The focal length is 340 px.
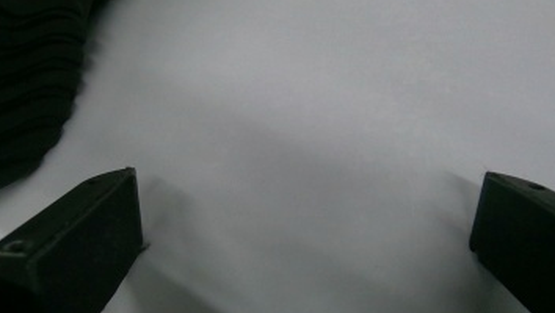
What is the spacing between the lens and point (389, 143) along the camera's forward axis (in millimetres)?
116

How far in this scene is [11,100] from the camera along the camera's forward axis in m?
0.094

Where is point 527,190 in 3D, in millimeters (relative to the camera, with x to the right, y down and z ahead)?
(52, 7, 72)

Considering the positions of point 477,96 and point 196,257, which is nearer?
point 196,257

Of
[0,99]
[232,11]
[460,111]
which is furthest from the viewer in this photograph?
[232,11]

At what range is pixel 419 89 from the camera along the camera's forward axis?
12.6cm

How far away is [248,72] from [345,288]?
0.082 m

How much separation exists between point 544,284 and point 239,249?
71mm

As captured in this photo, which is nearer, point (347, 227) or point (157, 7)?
point (347, 227)

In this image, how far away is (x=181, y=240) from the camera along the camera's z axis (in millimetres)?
101

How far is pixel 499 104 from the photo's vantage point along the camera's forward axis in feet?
0.404

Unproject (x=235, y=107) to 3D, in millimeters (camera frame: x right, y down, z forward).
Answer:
(-15, -18, 122)

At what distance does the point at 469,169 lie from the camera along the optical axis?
4.42 inches

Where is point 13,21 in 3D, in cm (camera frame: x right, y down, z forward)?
(-7.1, -3.7, 8.9)

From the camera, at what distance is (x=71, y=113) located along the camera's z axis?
0.119 meters

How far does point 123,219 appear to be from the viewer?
75 mm

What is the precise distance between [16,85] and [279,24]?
9.4cm

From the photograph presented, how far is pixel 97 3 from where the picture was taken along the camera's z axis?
0.144 meters

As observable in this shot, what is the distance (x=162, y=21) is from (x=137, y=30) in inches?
0.43

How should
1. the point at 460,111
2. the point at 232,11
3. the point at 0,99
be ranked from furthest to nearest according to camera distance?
the point at 232,11, the point at 460,111, the point at 0,99

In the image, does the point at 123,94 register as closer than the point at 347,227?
No

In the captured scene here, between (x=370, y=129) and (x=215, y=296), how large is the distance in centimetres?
7.3

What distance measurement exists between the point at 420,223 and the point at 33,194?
0.122 m
